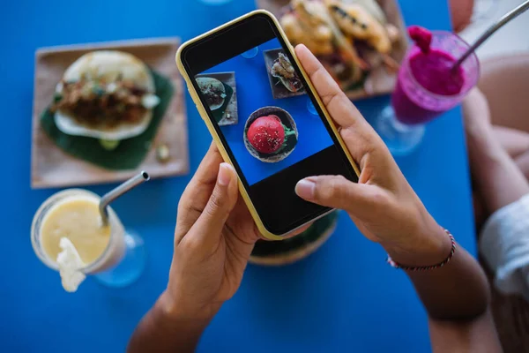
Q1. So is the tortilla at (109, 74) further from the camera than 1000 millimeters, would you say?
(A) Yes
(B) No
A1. B

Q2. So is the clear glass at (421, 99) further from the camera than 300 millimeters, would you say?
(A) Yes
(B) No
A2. A

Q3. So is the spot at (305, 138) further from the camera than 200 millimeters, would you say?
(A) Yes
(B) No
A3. A

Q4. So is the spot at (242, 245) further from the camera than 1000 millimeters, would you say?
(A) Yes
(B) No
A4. B

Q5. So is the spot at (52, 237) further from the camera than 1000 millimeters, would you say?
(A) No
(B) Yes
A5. A

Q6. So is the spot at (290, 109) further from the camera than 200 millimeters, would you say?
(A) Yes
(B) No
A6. A

